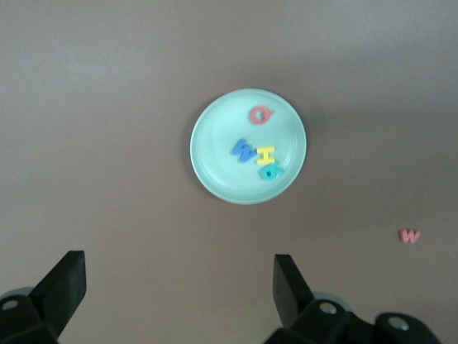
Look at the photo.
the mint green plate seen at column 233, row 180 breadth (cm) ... 19.8
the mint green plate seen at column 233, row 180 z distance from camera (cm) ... 58.1
